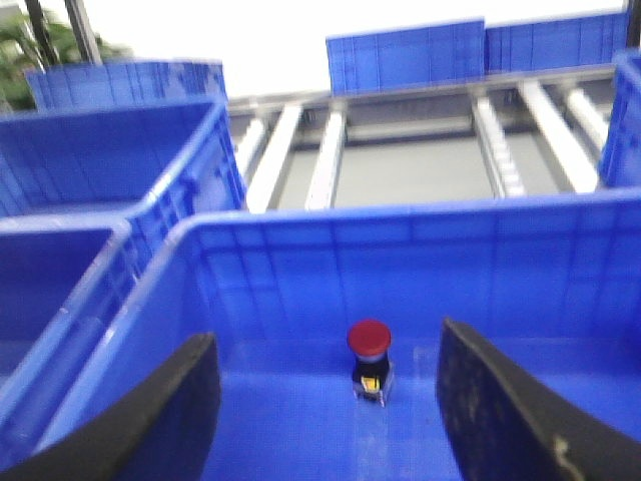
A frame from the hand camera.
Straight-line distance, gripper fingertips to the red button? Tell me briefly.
Measured at the fingertips, my distance to the red button is 0.322 m.
